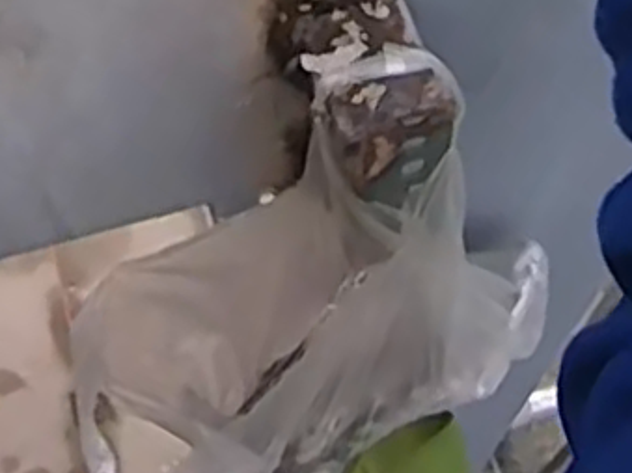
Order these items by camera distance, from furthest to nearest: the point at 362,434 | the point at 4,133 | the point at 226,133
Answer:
the point at 362,434 → the point at 226,133 → the point at 4,133

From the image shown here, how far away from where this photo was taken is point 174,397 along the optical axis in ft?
2.057

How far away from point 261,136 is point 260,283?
10.5cm

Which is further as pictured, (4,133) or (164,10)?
(4,133)

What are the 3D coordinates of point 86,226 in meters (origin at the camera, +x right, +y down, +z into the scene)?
(-0.100, -0.005, 0.471)

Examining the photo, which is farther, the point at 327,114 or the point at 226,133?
the point at 226,133

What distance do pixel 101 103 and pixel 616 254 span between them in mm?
206

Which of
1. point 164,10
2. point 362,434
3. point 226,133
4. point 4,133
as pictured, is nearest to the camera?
point 164,10

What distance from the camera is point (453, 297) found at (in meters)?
0.464

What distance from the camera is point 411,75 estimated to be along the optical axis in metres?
0.359

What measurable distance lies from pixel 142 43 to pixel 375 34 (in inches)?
3.14

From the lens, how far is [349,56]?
0.361 meters

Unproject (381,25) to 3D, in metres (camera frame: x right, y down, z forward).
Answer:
(0.023, -0.074, 0.370)

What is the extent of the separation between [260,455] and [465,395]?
10.5 centimetres

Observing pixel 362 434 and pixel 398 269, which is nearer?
pixel 398 269

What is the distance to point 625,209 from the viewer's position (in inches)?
9.93

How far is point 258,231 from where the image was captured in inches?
18.46

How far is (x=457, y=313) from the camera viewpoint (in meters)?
0.474

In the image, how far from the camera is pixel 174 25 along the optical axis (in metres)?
0.359

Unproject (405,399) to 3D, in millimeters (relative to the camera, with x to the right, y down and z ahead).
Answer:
(45, 82, 541)

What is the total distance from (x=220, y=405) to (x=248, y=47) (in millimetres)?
291

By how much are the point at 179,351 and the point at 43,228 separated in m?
0.152

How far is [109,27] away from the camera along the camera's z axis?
0.348 m
